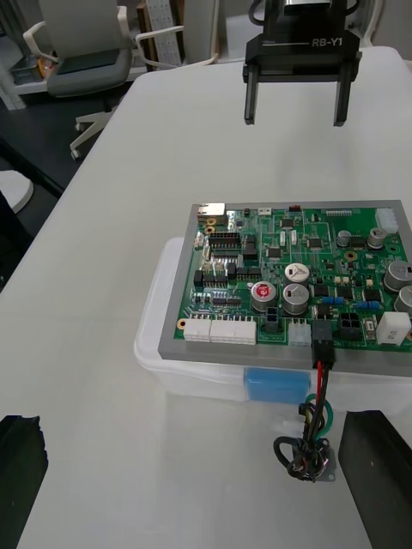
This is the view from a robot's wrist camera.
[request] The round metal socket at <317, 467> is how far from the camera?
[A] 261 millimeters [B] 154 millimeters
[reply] A
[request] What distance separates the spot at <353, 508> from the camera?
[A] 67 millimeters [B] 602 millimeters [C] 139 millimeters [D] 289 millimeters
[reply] D
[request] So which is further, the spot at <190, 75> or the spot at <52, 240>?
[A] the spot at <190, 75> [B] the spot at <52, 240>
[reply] A
